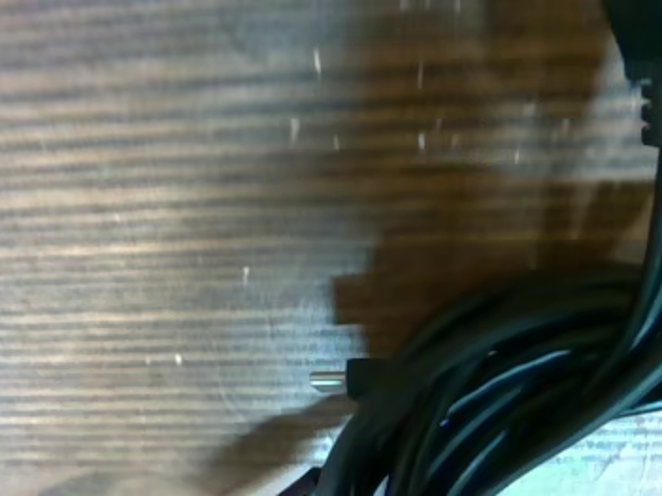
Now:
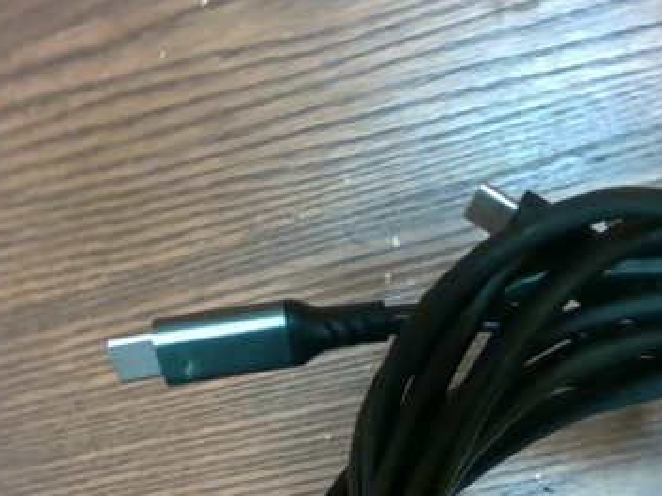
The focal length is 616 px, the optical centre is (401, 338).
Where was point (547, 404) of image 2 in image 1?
on the gripper
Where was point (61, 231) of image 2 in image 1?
out of view
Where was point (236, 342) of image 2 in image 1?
moved
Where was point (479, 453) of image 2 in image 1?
on the gripper
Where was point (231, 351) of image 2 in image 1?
moved
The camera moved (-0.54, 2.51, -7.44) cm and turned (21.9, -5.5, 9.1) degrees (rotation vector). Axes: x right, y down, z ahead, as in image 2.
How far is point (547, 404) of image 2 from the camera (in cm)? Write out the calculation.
Same point in image 1: it moves with the camera, so can't triangulate
Depth by eye ≈ 9.8 cm
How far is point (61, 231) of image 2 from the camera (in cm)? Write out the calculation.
Same point in image 1: out of view, so can't triangulate
Depth by eye ≈ 18.8 cm
